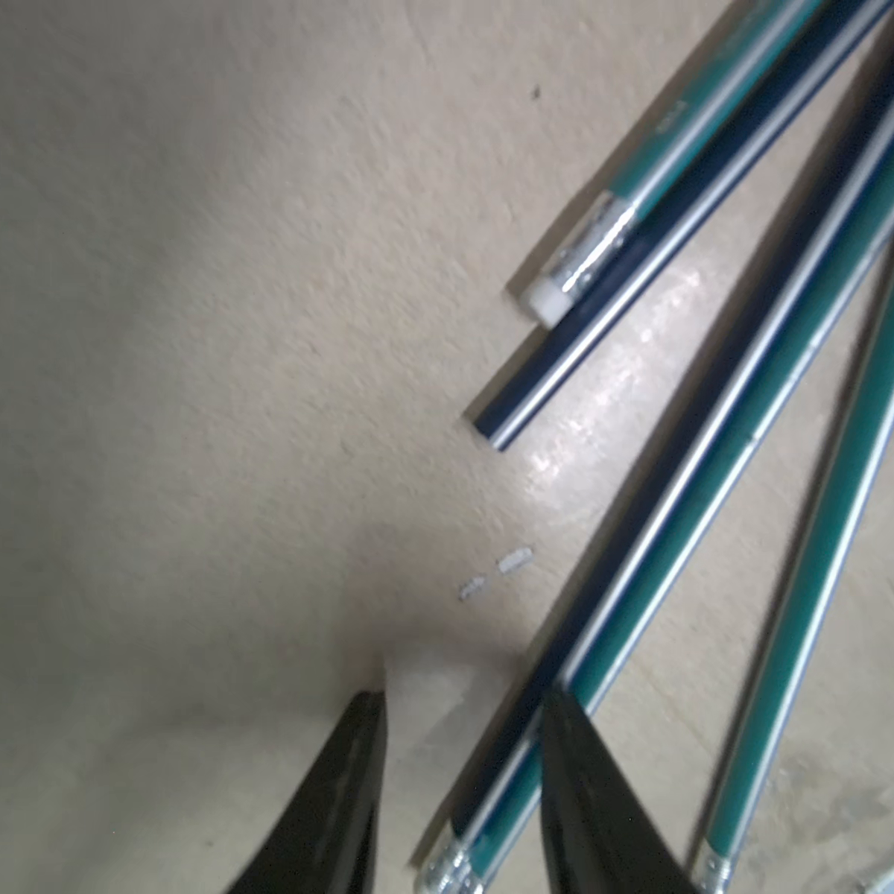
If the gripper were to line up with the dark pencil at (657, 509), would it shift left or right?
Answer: Easy: right.
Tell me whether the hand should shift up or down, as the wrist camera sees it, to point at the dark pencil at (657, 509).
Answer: Direction: up.
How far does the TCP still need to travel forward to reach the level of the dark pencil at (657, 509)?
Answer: 12 mm more.
